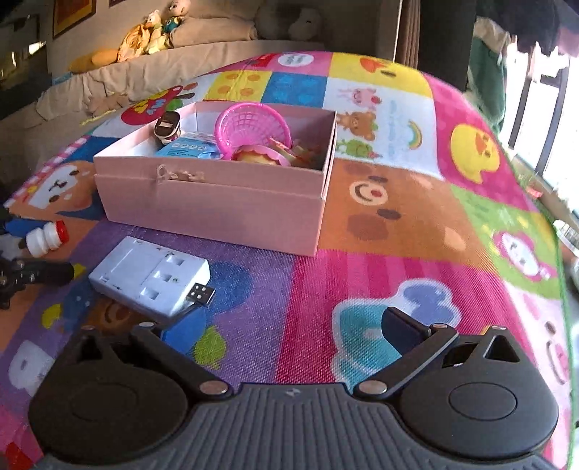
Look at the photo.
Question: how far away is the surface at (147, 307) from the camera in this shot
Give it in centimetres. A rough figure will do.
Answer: 13

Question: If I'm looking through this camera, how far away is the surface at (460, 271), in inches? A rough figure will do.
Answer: 7

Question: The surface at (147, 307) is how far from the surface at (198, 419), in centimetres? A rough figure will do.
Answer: 10

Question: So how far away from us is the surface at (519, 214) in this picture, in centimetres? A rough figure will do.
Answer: 29

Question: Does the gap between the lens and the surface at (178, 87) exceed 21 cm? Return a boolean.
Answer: true

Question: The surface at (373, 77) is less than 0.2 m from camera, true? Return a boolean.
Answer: false

